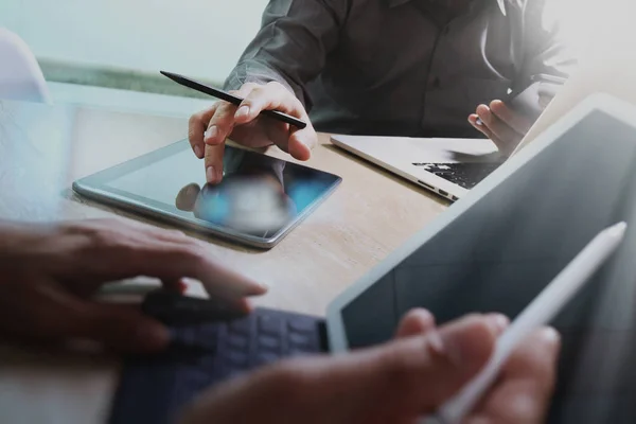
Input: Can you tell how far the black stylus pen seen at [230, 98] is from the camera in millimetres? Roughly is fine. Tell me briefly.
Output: About 840 mm.
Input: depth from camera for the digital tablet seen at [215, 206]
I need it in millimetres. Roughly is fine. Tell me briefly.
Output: Approximately 721 mm.
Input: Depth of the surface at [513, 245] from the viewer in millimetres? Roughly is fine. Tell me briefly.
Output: 609 mm or so.
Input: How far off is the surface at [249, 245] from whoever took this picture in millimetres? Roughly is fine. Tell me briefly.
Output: Estimated at 689 mm.
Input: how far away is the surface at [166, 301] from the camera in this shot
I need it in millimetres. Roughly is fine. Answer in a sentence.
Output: Its depth is about 562 mm.
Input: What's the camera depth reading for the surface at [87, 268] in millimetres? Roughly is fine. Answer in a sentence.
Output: The depth is 553 mm.
